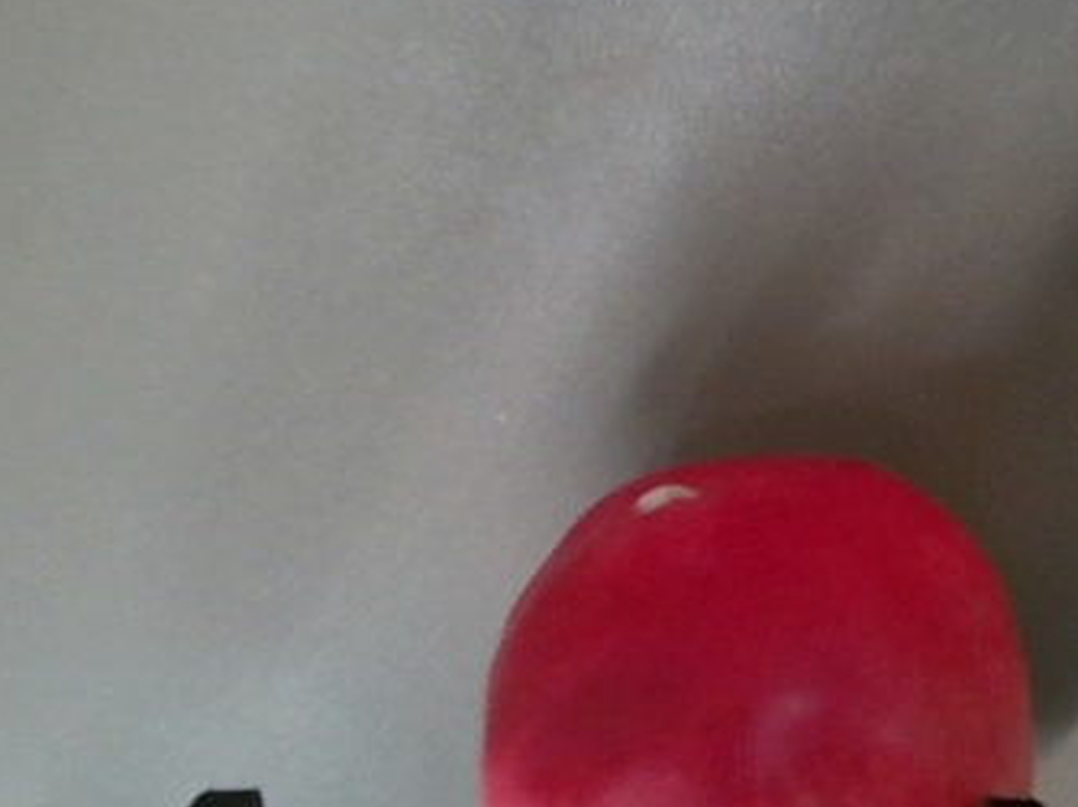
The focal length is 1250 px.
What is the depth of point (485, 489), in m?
0.21
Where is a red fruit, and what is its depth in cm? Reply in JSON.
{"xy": [760, 705], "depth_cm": 13.5}
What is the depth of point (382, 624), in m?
0.23
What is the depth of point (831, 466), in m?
0.16
